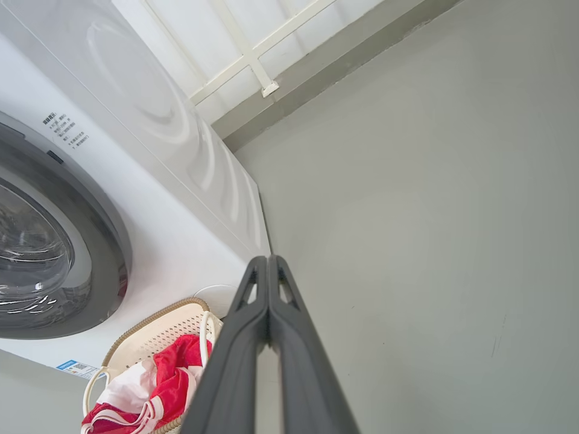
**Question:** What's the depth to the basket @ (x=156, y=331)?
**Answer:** About 63.2 centimeters.

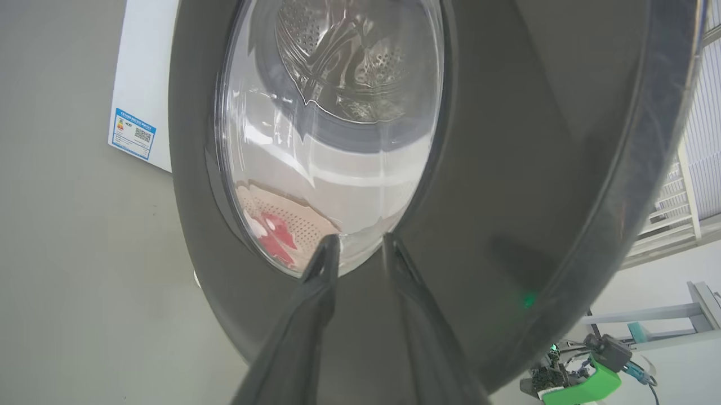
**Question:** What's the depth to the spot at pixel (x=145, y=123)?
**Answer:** About 46.9 centimeters.

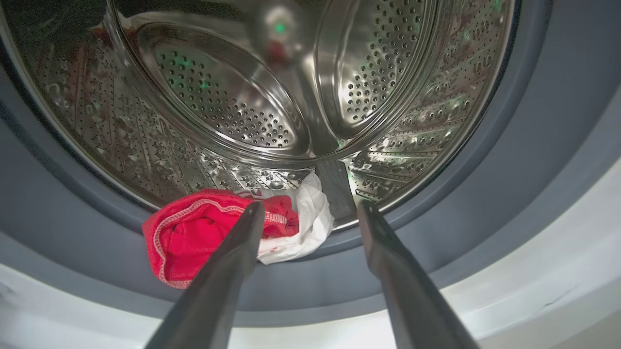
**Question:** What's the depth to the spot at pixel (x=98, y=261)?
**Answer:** About 16.7 centimeters.

